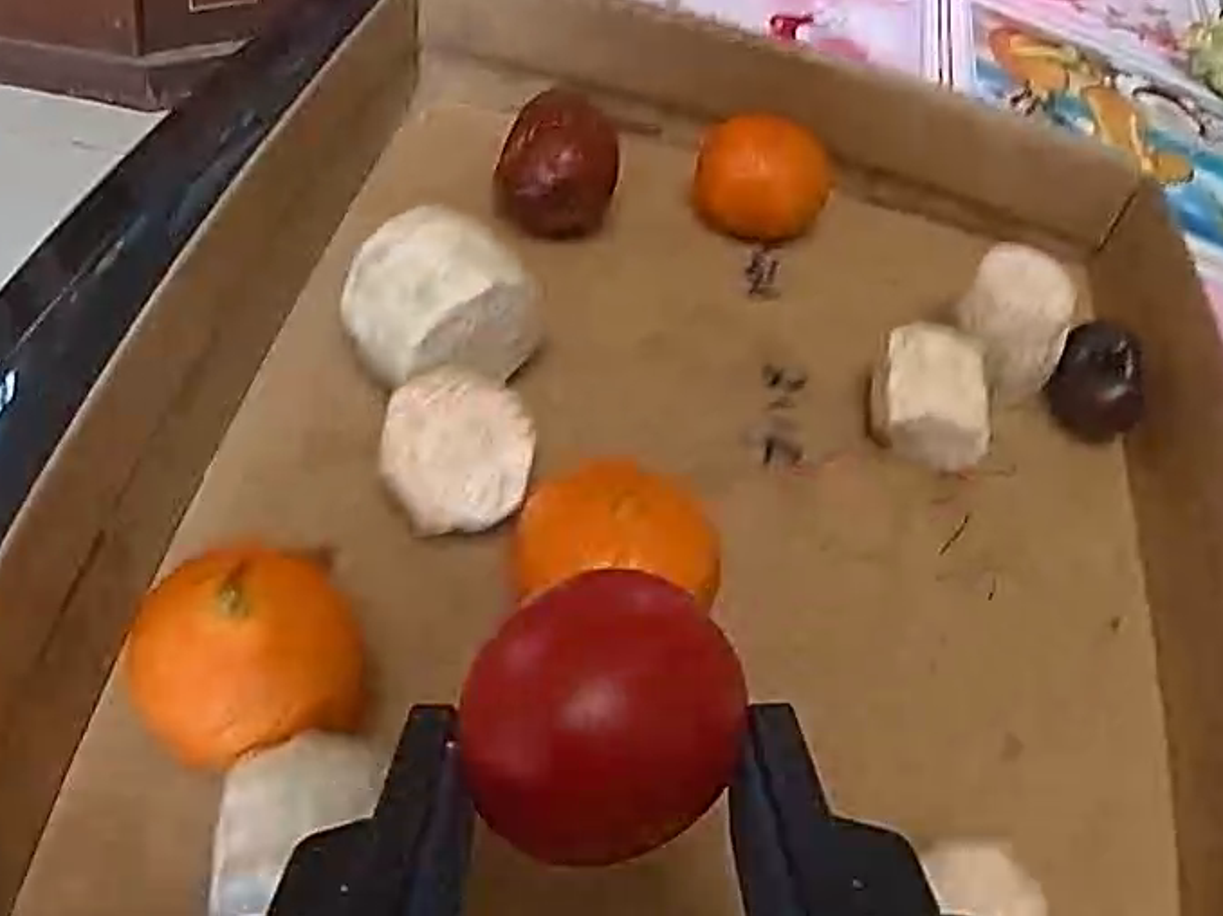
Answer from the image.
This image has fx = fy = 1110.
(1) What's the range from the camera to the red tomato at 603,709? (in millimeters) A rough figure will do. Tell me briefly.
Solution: The red tomato at 603,709 sits 104 mm from the camera.
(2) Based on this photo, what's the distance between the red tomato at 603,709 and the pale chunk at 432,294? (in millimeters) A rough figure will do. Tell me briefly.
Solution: Going straight from the red tomato at 603,709 to the pale chunk at 432,294 covers 109 mm.
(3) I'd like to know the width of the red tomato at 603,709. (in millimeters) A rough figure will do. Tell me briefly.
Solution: In reality, the red tomato at 603,709 is 31 mm wide.
